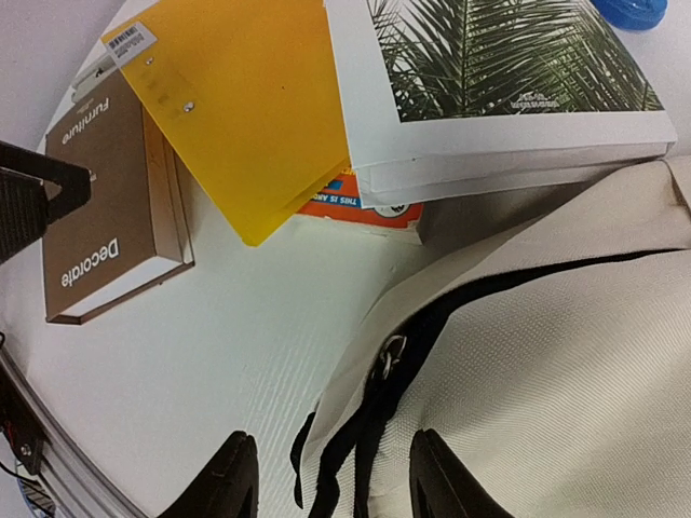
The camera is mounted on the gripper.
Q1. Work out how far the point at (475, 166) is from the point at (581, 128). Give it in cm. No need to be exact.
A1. Approx. 6cm.

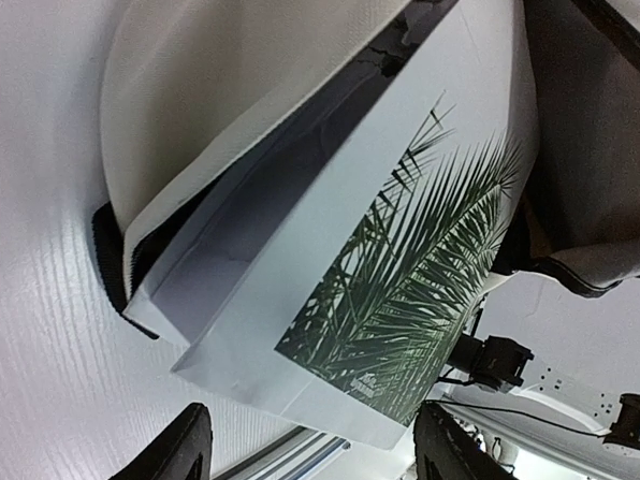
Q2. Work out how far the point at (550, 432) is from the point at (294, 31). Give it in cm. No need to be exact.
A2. Approx. 91cm.

